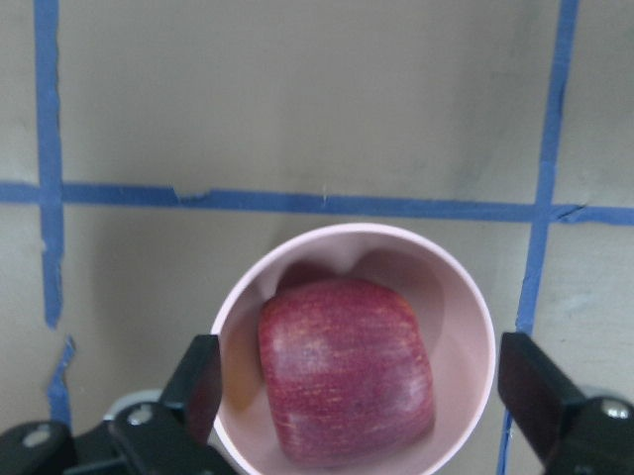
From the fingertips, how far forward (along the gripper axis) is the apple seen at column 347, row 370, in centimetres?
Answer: That'd be 1.6 cm.
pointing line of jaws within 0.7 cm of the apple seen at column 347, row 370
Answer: No
